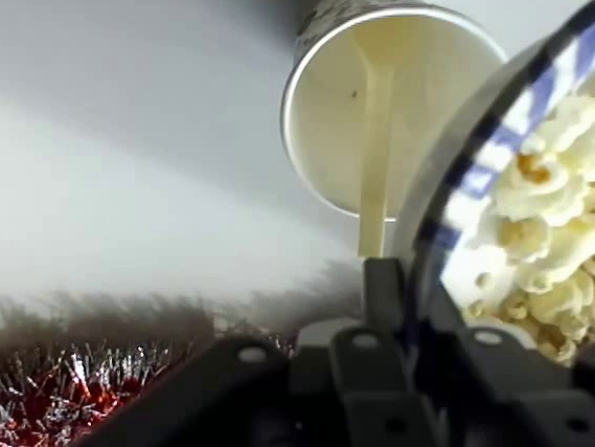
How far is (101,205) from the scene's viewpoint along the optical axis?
1.387 feet

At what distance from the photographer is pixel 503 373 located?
0.396ft

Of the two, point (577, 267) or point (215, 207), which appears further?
point (215, 207)

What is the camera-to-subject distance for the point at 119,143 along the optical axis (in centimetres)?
40.4

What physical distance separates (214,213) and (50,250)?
0.098 m

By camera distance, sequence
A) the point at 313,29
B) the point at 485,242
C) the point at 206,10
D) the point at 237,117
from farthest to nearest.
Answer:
the point at 237,117 > the point at 206,10 > the point at 313,29 > the point at 485,242

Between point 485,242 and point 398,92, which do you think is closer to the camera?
point 485,242

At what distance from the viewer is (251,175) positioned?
1.376ft

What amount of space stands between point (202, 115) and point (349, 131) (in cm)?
10.1

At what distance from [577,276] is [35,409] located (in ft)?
1.176

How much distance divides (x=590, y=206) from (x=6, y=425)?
386 millimetres

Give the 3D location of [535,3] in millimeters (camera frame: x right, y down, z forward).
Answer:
(116, -108, 383)

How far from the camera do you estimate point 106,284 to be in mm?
451

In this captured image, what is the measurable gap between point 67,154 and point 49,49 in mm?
58

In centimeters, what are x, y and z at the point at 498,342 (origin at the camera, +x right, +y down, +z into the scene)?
(3.3, 2.0, 13.0)

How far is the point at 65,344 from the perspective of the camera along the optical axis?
1.549 feet

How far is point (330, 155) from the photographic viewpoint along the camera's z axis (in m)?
0.319

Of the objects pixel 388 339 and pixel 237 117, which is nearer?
pixel 388 339

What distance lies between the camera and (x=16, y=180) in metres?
0.411

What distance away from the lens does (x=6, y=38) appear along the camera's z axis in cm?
37.2

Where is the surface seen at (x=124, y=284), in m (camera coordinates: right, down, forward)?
(-0.103, 0.036, 0.452)

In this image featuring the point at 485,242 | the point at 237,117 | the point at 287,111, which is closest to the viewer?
the point at 485,242

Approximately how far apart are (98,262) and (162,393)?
1.131 feet
